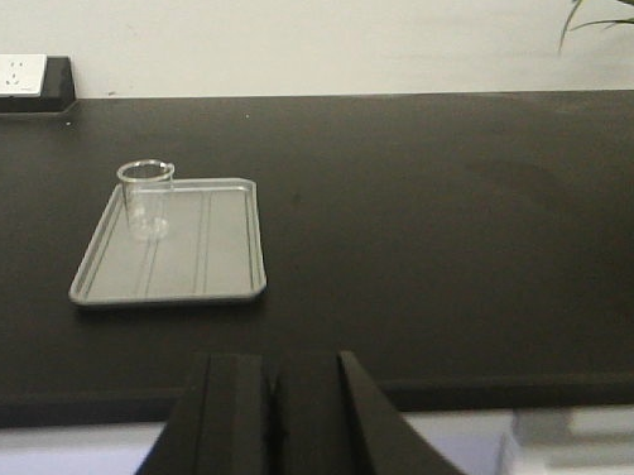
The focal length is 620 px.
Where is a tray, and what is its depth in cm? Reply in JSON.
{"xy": [207, 259], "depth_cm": 52.6}
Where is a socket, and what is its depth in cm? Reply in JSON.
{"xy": [13, 75], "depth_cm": 97.7}
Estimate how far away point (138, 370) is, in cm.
40.5
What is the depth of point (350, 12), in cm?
101.6
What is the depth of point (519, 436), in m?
0.440
